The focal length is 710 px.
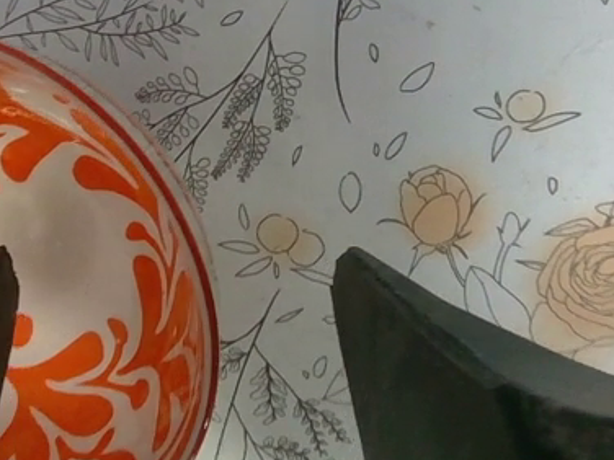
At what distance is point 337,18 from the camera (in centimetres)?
16.1

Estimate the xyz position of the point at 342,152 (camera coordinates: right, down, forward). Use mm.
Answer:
(8, -19, 171)

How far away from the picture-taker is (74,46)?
171 millimetres

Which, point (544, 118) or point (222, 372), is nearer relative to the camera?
point (544, 118)

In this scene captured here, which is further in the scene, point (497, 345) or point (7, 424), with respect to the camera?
point (7, 424)

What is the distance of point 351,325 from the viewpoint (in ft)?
0.46

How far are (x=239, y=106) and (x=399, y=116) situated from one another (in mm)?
37

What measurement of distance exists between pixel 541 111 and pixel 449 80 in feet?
0.07

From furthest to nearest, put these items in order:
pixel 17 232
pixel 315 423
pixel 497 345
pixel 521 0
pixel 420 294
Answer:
pixel 315 423
pixel 17 232
pixel 521 0
pixel 420 294
pixel 497 345

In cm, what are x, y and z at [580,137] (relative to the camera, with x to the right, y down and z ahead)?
(5.8, -2.0, 16.3)

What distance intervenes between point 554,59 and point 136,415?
119mm

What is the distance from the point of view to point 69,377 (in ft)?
0.57

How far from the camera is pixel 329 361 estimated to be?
0.19 metres

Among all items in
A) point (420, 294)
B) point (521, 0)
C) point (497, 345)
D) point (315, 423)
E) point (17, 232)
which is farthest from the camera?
point (315, 423)

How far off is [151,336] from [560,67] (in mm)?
109

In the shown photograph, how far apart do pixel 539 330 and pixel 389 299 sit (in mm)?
75

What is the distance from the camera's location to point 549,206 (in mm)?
169

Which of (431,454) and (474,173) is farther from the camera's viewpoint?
(474,173)

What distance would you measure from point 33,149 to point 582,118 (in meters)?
0.12

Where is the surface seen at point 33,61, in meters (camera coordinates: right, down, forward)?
(-0.046, -0.028, 0.112)

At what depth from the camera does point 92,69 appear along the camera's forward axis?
17.2cm

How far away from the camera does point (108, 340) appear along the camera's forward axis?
0.17 meters

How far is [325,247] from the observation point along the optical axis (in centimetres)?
17.9
